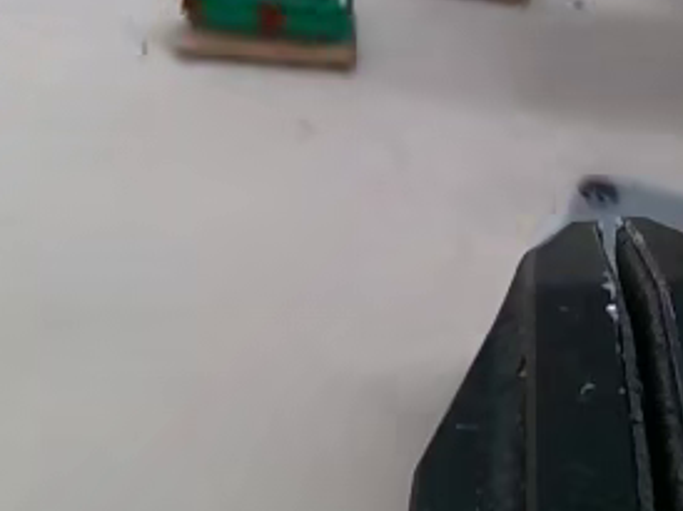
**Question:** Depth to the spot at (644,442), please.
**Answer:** 6.4 cm

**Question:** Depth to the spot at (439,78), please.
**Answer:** 28.4 cm

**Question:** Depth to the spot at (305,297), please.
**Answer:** 23.8 cm

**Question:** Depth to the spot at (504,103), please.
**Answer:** 27.6 cm

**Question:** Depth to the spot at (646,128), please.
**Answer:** 26.8 cm

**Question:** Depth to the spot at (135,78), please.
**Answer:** 28.6 cm

